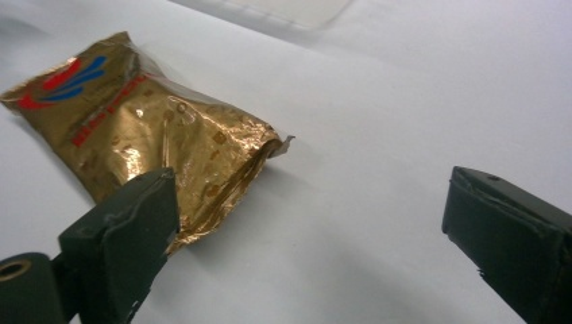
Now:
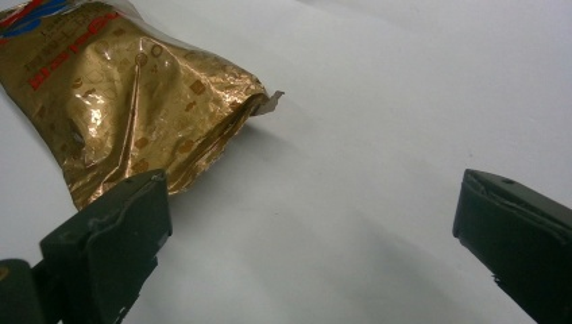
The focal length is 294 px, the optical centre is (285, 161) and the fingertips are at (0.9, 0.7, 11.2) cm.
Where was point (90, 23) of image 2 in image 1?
[123, 86]
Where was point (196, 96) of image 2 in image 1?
[218, 146]
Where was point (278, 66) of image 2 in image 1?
[286, 108]
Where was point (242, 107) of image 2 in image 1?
[259, 152]
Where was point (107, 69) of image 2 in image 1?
[140, 126]
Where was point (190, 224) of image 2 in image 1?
[219, 260]
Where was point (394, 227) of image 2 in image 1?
[399, 252]
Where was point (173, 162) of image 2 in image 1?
[202, 205]
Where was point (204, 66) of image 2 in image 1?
[224, 119]
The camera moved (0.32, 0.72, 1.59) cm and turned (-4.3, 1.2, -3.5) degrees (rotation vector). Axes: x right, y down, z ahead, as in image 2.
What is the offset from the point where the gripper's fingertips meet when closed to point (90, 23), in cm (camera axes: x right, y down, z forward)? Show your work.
In image 1: (123, 86)
Lens distortion: small
Corrected for the turn = (123, 86) rotated by (4.3, -1.2, 3.5) degrees = (117, 51)
Disparity in y = 51 - 23 = 28 px
Pixels from centre = 51 - 161 = -110 px
Depth = (focal length * move down - pixels from centre * move ahead) / disparity = (294 * 0.72 - (-110) * 1.59) / 28 = (211.68 - (-174.9)) / 28 = 386.58 / 28 = 13.8 cm
Right of the camera = (x - centre x) * depth / focal length = (90 - 285) * 13.8 / 294 = -9.2 cm
Down from the camera = (y - centre y) * depth / focal length = (23 - 161) * 13.8 / 294 = -6.5 cm
From the fingertips = (right, down, depth) - fingertips = (-9.2, -6.5, 13.8) - (0.9, 0.7, 11.2) = (-10.1, -7.2, 2.6) cm
Is that point where the fingertips would close? no
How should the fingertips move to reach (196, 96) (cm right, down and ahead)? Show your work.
In image 1: (218, 146)
Lens distortion: small
Corrected for the turn = (218, 146) rotated by (4.3, -1.2, 3.5) degrees = (213, 119)
Disparity in y = 119 - 96 = 23 px
Pixels from centre = 119 - 161 = -42 px
Depth = (focal length * move down - pixels from centre * move ahead) / disparity = (294 * 0.72 - (-42) * 1.59) / 23 = (211.68 - (-66.78)) / 23 = 278.46 / 23 = 12.1 cm
Right of the camera = (x - centre x) * depth / focal length = (196 - 285) * 12.1 / 294 = -3.7 cm
Down from the camera = (y - centre y) * depth / focal length = (96 - 161) * 12.1 / 294 = -2.7 cm
From the fingertips = (right, down, depth) - fingertips = (-3.7, -2.7, 12.1) - (0.9, 0.7, 11.2) = (-4.6, -3.4, 0.9) cm
Is that point where the fingertips would close? no
